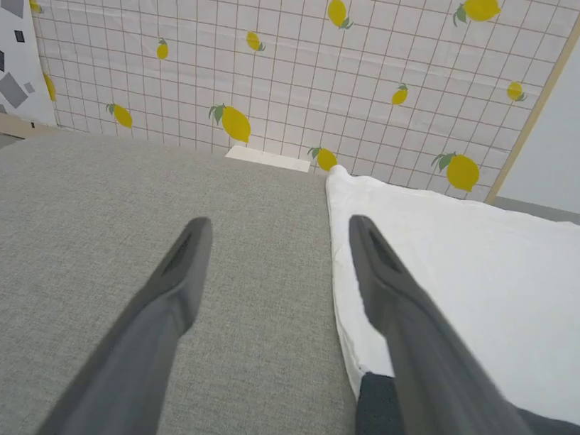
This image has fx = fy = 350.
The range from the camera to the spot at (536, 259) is 33.4 centimetres.
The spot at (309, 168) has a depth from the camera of 91.0 centimetres.
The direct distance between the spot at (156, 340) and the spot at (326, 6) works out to 79.3 centimetres.
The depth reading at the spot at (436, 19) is 69.3 centimetres.
